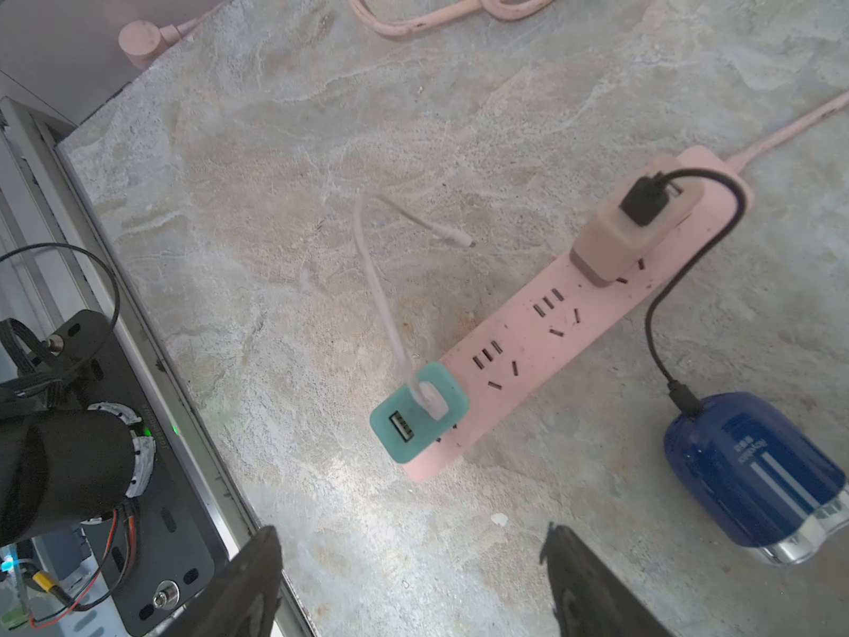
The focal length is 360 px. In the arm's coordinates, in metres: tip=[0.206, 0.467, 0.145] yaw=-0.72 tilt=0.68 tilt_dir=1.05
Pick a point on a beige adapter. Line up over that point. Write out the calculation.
Beige adapter: pixel (631, 232)
Where the gripper would land: (445, 472)
Error right in the image ~ 0.082 m
Error up in the image ~ 0.102 m
Image right, in the arm's axes = (cos(yaw), sin(yaw)) = (cos(-0.72), sin(-0.72)) = (0.752, -0.659)
Image up, in the arm's axes = (-sin(yaw), cos(yaw)) = (0.659, 0.752)
Move = error right * image right + error up * image up = 0.082 * (0.752, -0.659) + 0.102 * (0.659, 0.752) = (0.129, 0.023) m
New position = tip + move = (0.206, 0.467) + (0.129, 0.023) = (0.335, 0.490) m
Length of the move = sqrt(0.129**2 + 0.023**2) = 0.131 m
Lined up to begin with (within 0.02 m)? 0.131 >= 0.02, so no
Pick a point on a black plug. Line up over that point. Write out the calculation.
Black plug: pixel (644, 200)
Where the gripper would land: (445, 472)
Error right in the image ~ 0.083 m
Error up in the image ~ 0.107 m
Image right, in the arm's axes = (cos(yaw), sin(yaw)) = (cos(-0.72), sin(-0.72)) = (0.752, -0.659)
Image up, in the arm's axes = (-sin(yaw), cos(yaw)) = (0.659, 0.752)
Move = error right * image right + error up * image up = 0.083 * (0.752, -0.659) + 0.107 * (0.659, 0.752) = (0.133, 0.026) m
New position = tip + move = (0.206, 0.467) + (0.133, 0.026) = (0.339, 0.493) m
Length of the move = sqrt(0.133**2 + 0.026**2) = 0.136 m
Lined up to begin with (within 0.02 m)? 0.136 >= 0.02, so no
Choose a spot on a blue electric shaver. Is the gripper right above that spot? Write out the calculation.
Blue electric shaver: pixel (750, 473)
Where the gripper would land: (445, 472)
Error right in the image ~ 0.144 m
Error up in the image ~ 0.008 m
Image right, in the arm's axes = (cos(yaw), sin(yaw)) = (cos(-0.72), sin(-0.72)) = (0.752, -0.659)
Image up, in the arm's axes = (-sin(yaw), cos(yaw)) = (0.659, 0.752)
Move = error right * image right + error up * image up = 0.144 * (0.752, -0.659) + 0.008 * (0.659, 0.752) = (0.114, -0.089) m
New position = tip + move = (0.206, 0.467) + (0.114, -0.089) = (0.320, 0.378) m
Length of the move = sqrt(0.114**2 + (-0.089)**2) = 0.145 m
Lined up (within 0.02 m)? 0.145 >= 0.02, so no
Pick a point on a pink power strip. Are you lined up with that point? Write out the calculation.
Pink power strip: pixel (554, 330)
Where the gripper would land: (445, 472)
Error right in the image ~ 0.061 m
Error up in the image ~ 0.073 m
Image right, in the arm's axes = (cos(yaw), sin(yaw)) = (cos(-0.72), sin(-0.72)) = (0.752, -0.659)
Image up, in the arm's axes = (-sin(yaw), cos(yaw)) = (0.659, 0.752)
Move = error right * image right + error up * image up = 0.061 * (0.752, -0.659) + 0.073 * (0.659, 0.752) = (0.094, 0.015) m
New position = tip + move = (0.206, 0.467) + (0.094, 0.015) = (0.300, 0.482) m
Length of the move = sqrt(0.094**2 + 0.015**2) = 0.095 m
Lined up (within 0.02 m)? 0.095 >= 0.02, so no
